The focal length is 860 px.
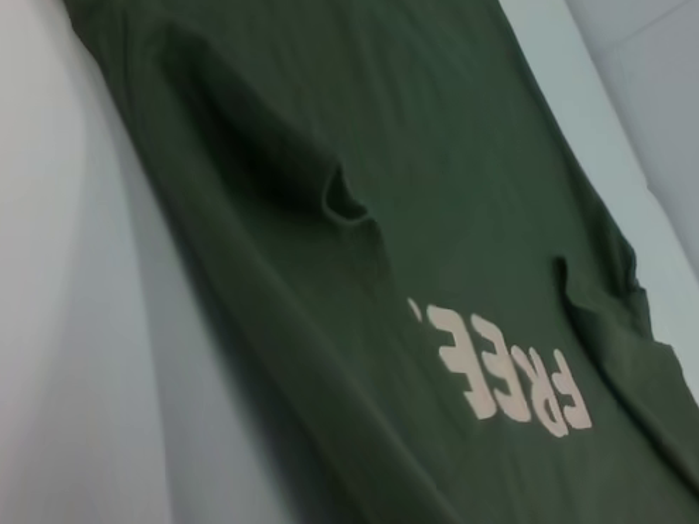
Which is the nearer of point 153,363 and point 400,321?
point 153,363

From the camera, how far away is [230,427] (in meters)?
0.260

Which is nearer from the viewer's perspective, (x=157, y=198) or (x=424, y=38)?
(x=157, y=198)

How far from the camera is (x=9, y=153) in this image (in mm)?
243

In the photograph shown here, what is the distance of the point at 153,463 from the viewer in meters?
0.231

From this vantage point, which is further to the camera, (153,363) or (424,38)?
(424,38)

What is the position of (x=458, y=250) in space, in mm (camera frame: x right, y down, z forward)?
(58, -6, 457)

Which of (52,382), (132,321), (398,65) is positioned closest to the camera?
(52,382)

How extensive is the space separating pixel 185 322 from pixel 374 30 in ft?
0.974

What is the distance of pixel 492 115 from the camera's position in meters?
0.620

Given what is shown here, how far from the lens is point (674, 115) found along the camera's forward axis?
3.293 ft

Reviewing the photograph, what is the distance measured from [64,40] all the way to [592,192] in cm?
48.6

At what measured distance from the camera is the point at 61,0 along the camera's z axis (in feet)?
0.962

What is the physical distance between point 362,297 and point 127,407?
142mm

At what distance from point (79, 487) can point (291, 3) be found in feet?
0.969

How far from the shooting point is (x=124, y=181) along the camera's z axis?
27.4cm

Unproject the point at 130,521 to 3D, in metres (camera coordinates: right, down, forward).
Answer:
(-0.055, 0.065, 0.216)

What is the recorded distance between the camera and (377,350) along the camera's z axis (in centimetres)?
34.6

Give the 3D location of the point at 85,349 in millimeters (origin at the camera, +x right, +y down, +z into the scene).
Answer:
(-71, 23, 231)

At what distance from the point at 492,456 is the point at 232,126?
182 millimetres

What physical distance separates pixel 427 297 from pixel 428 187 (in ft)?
0.282

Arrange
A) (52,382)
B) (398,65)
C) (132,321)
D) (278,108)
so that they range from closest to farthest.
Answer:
(52,382), (132,321), (278,108), (398,65)

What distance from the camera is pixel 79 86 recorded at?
279 millimetres
